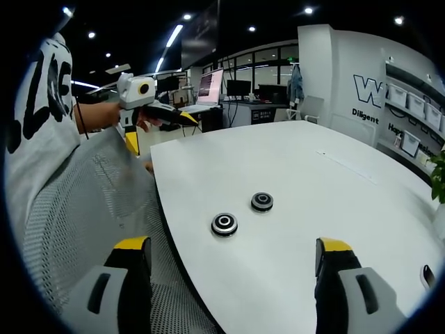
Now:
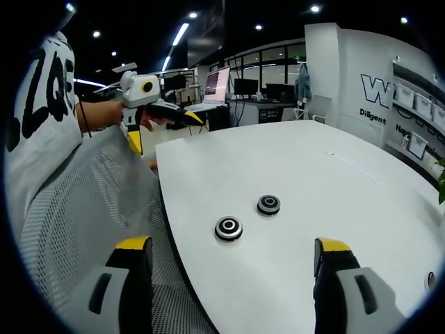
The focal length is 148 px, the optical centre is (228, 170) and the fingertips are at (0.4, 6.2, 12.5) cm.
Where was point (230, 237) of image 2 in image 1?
[226, 233]
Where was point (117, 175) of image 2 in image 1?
[114, 176]
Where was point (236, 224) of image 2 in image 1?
[231, 220]
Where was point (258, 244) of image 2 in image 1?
[253, 240]
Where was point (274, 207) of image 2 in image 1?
[267, 204]
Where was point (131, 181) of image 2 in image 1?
[128, 182]
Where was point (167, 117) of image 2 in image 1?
[162, 118]
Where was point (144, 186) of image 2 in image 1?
[140, 187]
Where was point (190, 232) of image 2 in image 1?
[187, 229]
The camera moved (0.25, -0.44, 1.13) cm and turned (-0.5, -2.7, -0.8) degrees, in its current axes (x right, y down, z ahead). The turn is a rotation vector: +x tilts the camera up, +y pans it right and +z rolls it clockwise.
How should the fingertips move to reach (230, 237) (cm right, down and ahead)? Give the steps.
In image 1: (226, 233)
Lens distortion: small
Without the rotation = (226, 233) rotated by (0.5, 2.7, 0.8) degrees = (232, 232)
Shift in y = 232 − 237 = -5 px, too small to triangulate
Depth ≈ 20.4 cm
Right of the camera ≈ 0.3 cm
Down from the camera ≈ 10.0 cm
Offset = (right, down, depth) − fingertips = (0.3, 10.0, 20.4) − (0.4, 6.2, 12.5) = (-0.1, 3.8, 7.9) cm
If I closed now, would that point be between the fingertips? no
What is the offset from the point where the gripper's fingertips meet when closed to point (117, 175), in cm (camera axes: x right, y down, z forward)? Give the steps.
In image 1: (114, 176)
Lens distortion: too large to triangulate
Depth ≈ 22.2 cm
Right of the camera ≈ -21.0 cm
Down from the camera ≈ 0.8 cm
Offset = (right, down, depth) − fingertips = (-21.0, 0.8, 22.2) − (0.4, 6.2, 12.5) = (-21.4, -5.4, 9.7) cm
If I closed now, would that point be between the fingertips? no
